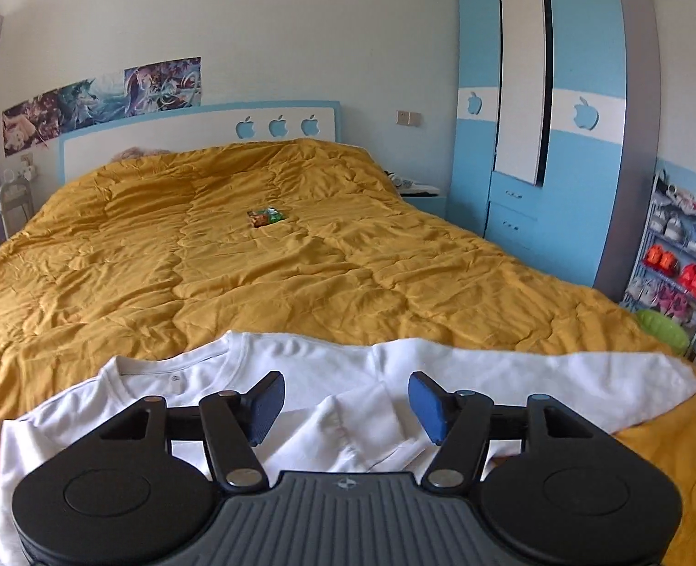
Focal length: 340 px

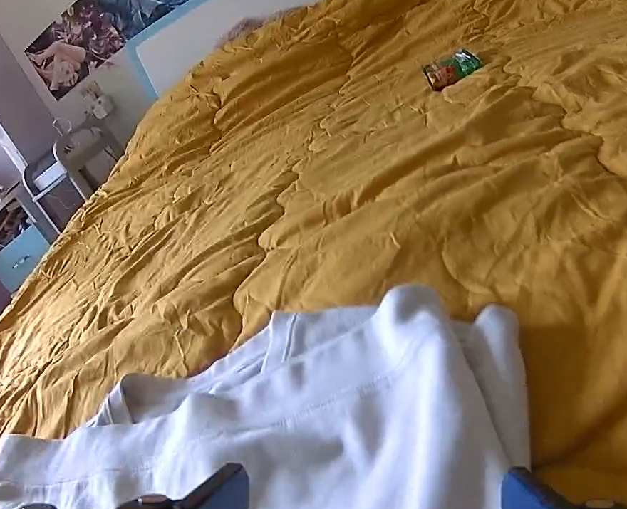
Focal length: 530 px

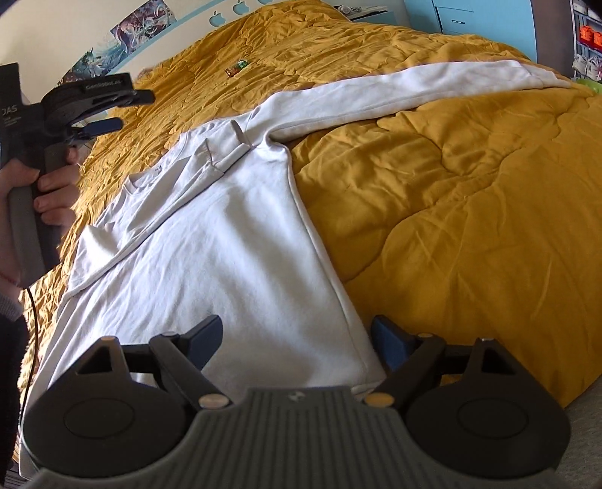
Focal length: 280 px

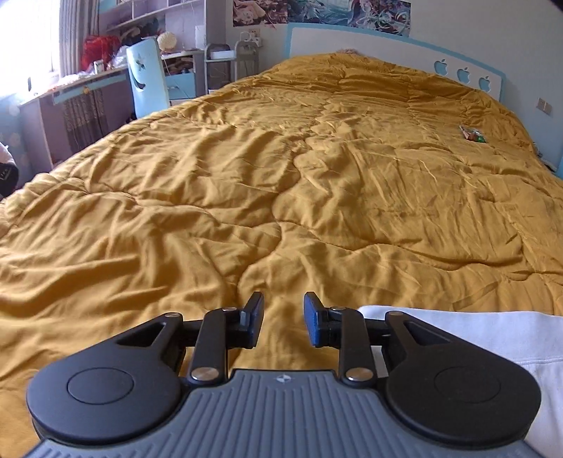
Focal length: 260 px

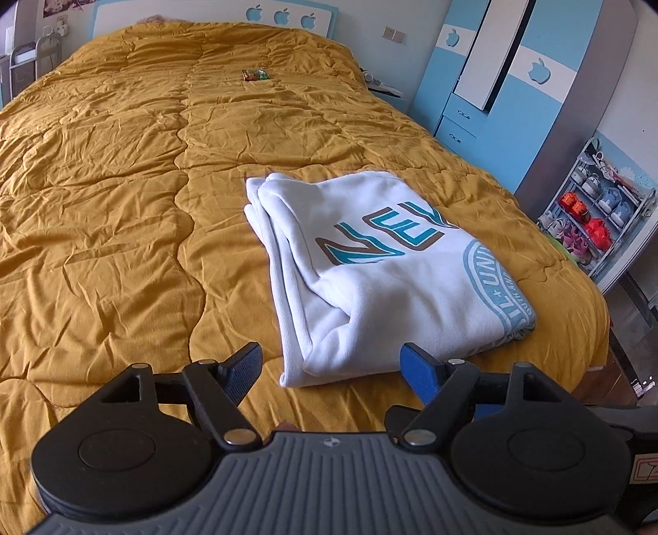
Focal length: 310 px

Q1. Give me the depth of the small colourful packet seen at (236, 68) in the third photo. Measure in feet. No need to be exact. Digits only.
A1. 3

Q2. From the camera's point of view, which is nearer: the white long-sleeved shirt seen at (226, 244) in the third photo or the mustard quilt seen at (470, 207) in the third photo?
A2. mustard quilt

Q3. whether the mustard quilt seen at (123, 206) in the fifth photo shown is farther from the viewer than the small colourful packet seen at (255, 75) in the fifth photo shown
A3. No.

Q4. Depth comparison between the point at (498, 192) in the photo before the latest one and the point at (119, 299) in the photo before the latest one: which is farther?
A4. point at (498, 192) in the photo before the latest one

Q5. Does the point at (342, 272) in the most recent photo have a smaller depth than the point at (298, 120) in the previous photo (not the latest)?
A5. Yes.

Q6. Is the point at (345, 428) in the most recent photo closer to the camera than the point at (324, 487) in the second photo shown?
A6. Yes.

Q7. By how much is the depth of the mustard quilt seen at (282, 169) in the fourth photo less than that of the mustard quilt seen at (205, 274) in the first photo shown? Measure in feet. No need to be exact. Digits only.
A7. 1

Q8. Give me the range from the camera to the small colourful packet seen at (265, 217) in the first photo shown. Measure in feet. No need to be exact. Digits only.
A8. 3

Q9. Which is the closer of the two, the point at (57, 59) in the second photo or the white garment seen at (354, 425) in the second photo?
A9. white garment seen at (354, 425) in the second photo

